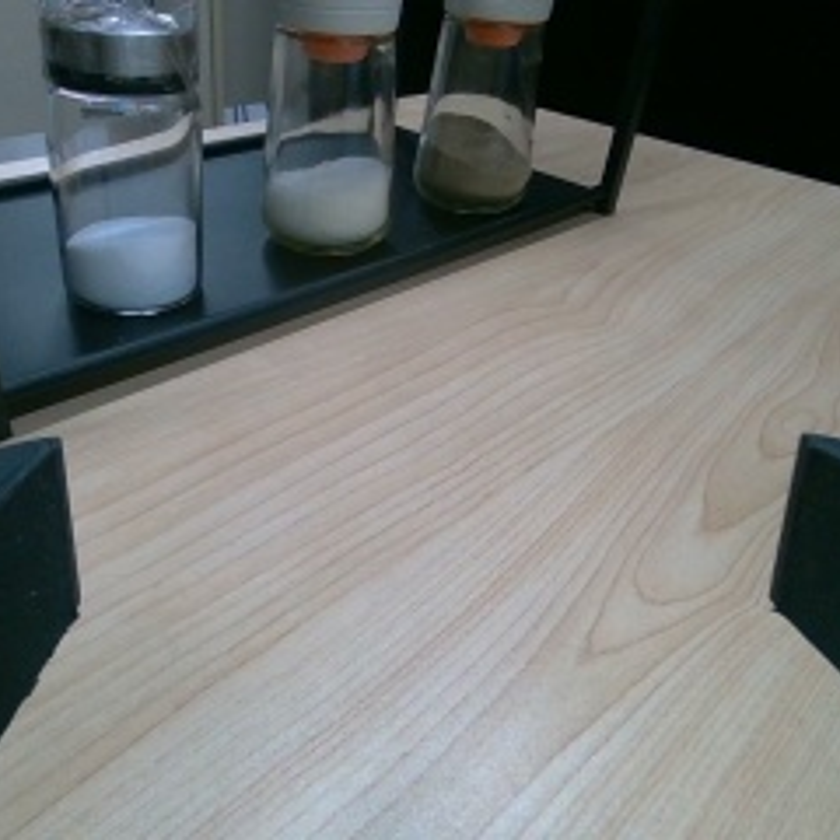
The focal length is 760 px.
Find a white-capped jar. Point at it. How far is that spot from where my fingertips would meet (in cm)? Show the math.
Where the fingertips would meet: pixel (404, 471), depth ≈ 11.4 cm
White-capped jar: pixel (470, 176), depth ≈ 43.5 cm
Ahead = object depth - fingertip depth = 43.5 - 11.4 = 32.1 cm
Right of the fingertips ≈ 6.5 cm
Down from the fingertips ≈ -14.8 cm
Distance = √(ahead² + right² + down²) = √(32.1² + 6.5² + (-14.8)²) = 35.9 cm
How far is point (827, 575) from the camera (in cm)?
8.7
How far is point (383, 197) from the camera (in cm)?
38.5
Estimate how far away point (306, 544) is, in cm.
23.0
